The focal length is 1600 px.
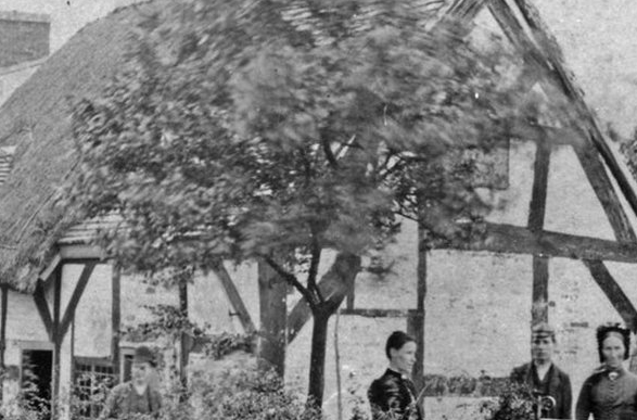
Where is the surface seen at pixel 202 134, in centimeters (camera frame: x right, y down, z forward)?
(-56, -37, 779)

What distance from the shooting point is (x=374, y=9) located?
791cm

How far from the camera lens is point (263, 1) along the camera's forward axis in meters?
7.85

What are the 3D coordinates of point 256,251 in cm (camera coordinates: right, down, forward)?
(-30, 20, 777)

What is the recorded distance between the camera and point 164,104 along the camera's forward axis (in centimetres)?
784

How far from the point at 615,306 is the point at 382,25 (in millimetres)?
2217

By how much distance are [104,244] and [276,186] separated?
877mm

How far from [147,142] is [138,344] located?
3.24 ft

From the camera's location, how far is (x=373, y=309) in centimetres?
811

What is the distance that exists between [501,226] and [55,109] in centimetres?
240

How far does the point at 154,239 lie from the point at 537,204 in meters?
2.15

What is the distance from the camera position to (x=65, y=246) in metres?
7.74

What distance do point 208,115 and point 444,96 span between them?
120cm

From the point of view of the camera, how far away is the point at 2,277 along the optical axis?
7.71 meters

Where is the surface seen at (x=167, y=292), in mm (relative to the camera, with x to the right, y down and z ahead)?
(-729, 398, 7720)

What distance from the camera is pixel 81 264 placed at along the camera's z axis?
25.3ft

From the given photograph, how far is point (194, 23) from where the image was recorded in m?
7.88

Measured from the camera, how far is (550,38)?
8.70 metres
